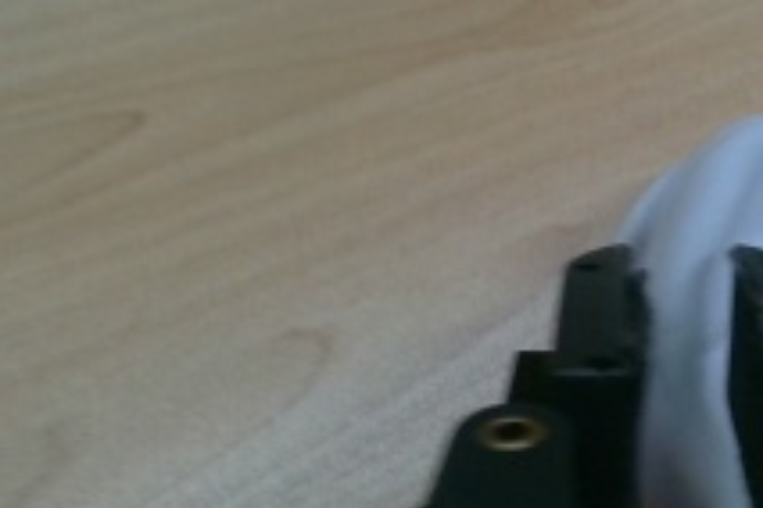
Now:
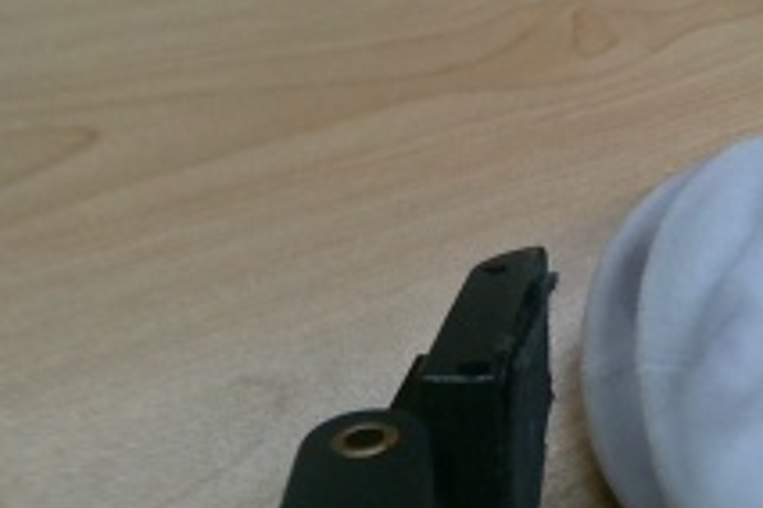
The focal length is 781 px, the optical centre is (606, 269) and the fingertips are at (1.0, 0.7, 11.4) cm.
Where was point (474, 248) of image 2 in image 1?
[505, 198]
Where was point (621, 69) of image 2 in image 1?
[641, 17]
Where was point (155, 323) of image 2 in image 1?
[207, 286]
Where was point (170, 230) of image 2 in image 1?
[215, 200]
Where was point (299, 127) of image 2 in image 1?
[330, 95]
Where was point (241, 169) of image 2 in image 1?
[278, 139]
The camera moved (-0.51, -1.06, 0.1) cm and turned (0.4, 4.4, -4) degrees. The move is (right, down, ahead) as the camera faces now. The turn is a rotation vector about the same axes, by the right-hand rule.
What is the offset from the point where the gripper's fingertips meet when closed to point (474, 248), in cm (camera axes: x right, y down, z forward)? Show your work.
Same point in image 1: (505, 198)
Lens distortion: small
Corrected for the turn = (505, 198) rotated by (-0.4, -4.4, 4) degrees = (449, 194)
Shift in y = 194 - 248 = -54 px
Pixels from centre = 194 - 269 = -75 px
Depth = (focal length × move down - pixels from centre × move ahead) / shift = (781 × (-1.06) - (-75) × 0.1) / (-54) = (-827.86 - (-7.5)) / (-54) = -820.36 / (-54) = 15.2 cm
Right of the camera = (x - centre x) × depth / focal length = (474 - 606) × 15.2 / 781 = -2.6 cm
Down from the camera = (y - centre y) × depth / focal length = (248 - 269) × 15.2 / 781 = -0.4 cm
From the fingertips = (right, down, depth) - fingertips = (-2.6, -0.4, 15.2) - (1.0, 0.7, 11.4) = (-3.6, -1.1, 3.8) cm
If I closed now, would that point be between the fingertips? no
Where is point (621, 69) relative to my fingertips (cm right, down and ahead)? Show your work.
Same point in image 1: (641, 17)
Lens distortion: small
Corrected for the turn = (641, 17) rotated by (-0.4, -4.4, 4) degrees = (598, 24)
Shift in y = 24 - 69 = -45 px
Pixels from centre = 24 - 269 = -245 px
Depth = (focal length × move down - pixels from centre × move ahead) / shift = (781 × (-1.06) - (-245) × 0.1) / (-45) = (-827.86 - (-24.5)) / (-45) = -803.36 / (-45) = 17.9 cm
Right of the camera = (x - centre x) × depth / focal length = (621 - 606) × 17.9 / 781 = 0.3 cm
Down from the camera = (y - centre y) × depth / focal length = (69 - 269) × 17.9 / 781 = -4.6 cm
From the fingertips = (right, down, depth) - fingertips = (0.3, -4.6, 17.9) - (1.0, 0.7, 11.4) = (-0.7, -5.3, 6.5) cm
If I closed now, would that point be between the fingertips? no
